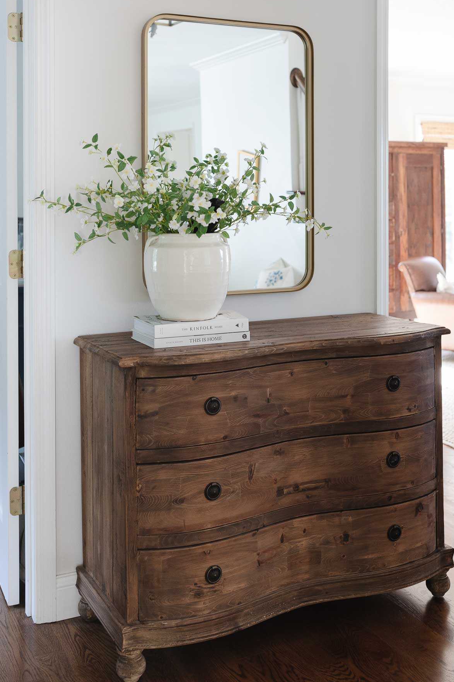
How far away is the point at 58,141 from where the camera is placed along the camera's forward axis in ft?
6.41

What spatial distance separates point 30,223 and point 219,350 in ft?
2.39

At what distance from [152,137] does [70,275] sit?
0.51 meters

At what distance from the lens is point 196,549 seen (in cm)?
171

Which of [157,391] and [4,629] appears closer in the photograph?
[157,391]

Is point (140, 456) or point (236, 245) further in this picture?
point (236, 245)

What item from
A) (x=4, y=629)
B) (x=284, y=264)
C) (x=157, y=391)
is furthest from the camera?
(x=284, y=264)

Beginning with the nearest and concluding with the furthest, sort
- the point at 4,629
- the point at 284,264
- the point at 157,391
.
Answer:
the point at 157,391
the point at 4,629
the point at 284,264

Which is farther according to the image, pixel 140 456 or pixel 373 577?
pixel 373 577

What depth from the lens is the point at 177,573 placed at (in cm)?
170

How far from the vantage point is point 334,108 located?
236 centimetres

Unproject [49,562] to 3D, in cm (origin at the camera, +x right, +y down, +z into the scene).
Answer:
(-55, 69, 203)

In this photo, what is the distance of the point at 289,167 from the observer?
2.29 m

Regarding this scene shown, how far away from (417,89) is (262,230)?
6.01 meters

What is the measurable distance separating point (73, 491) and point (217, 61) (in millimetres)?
1469

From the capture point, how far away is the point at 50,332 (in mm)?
1977

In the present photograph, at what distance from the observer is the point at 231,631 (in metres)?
1.74

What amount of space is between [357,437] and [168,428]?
61 centimetres

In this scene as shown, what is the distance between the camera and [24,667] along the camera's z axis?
70.2 inches

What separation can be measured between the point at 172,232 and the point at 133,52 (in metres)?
0.65

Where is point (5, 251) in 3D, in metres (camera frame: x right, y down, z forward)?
(-0.69, -0.28, 2.03)

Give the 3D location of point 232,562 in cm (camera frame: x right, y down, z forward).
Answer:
(2, 60, 176)

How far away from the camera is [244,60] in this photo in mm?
2198
